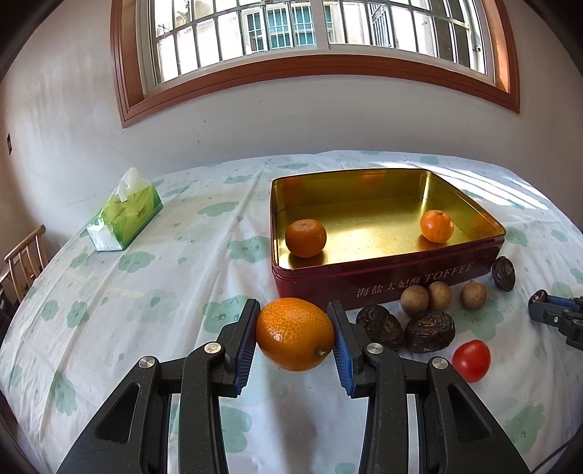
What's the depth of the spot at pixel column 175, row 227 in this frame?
12.3in
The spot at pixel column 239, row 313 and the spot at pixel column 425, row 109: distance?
29.2in
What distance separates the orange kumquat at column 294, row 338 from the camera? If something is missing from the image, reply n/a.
3.5in
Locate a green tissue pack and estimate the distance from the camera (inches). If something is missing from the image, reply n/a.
column 124, row 215, 11.2in
